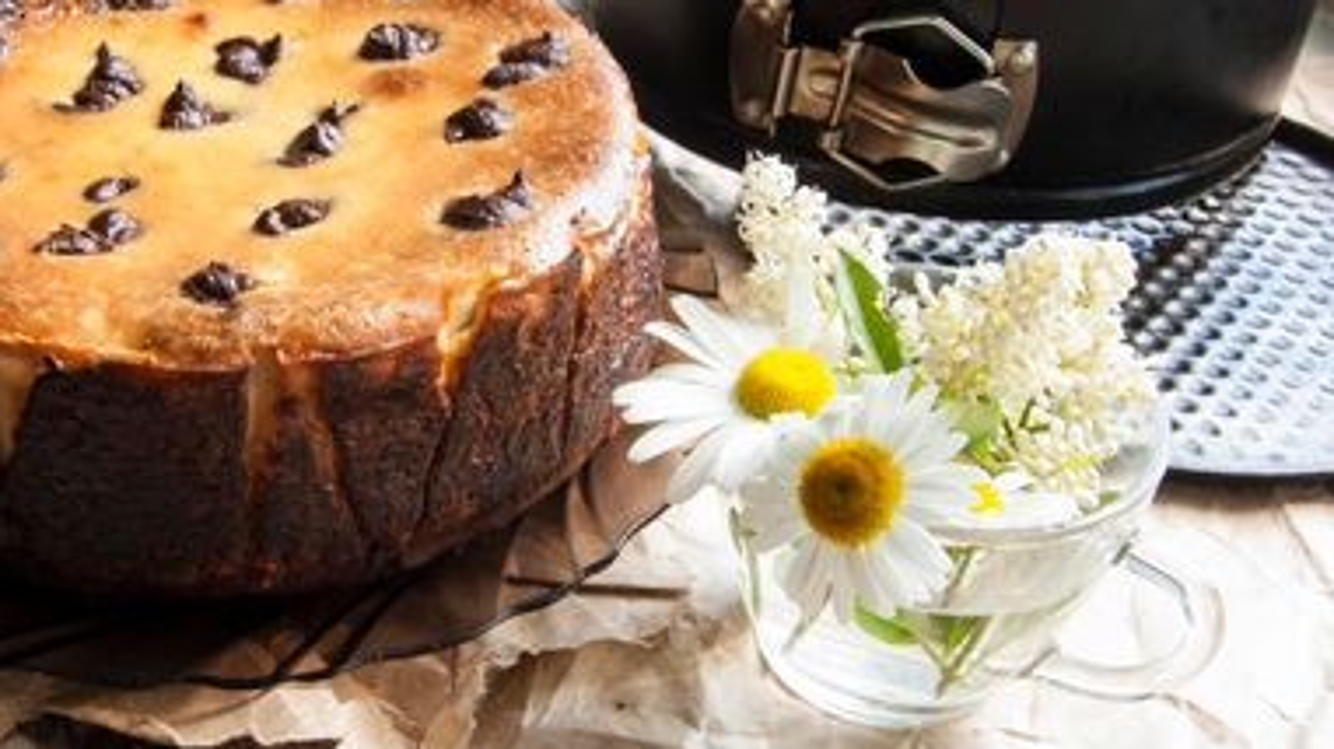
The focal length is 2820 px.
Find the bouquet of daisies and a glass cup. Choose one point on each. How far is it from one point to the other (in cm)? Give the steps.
Bouquet of daisies: pixel (891, 397), depth ≈ 60.9 cm
Glass cup: pixel (992, 614), depth ≈ 65.5 cm
Difference in the image plane ≈ 6.0 cm
Depth difference = 65.5 - 60.9 = 4.6 cm
Straight-line distance = sqrt(difference in the image plane^2 + depth difference^2) = sqrt(6.0^2 + 4.6^2) = 7.6 cm
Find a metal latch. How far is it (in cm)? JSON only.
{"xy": [887, 92], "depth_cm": 77.8}
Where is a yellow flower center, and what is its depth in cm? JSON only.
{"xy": [852, 491], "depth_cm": 61.0}
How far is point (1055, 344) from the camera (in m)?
0.624
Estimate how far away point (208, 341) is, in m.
0.666
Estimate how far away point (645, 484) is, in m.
0.731
